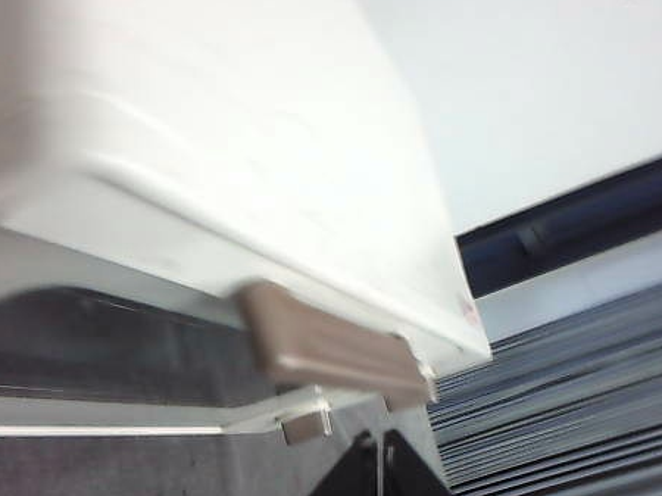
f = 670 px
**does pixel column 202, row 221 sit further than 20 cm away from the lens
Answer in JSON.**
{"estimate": false}

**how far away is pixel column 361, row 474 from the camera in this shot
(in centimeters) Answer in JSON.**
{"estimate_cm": 9.9}

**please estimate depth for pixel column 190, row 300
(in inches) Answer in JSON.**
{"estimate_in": 7.7}

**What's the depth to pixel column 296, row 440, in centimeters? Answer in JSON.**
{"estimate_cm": 44.1}

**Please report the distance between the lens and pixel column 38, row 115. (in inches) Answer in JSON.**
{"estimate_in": 4.6}

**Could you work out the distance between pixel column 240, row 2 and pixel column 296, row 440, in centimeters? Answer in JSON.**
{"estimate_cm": 30.8}

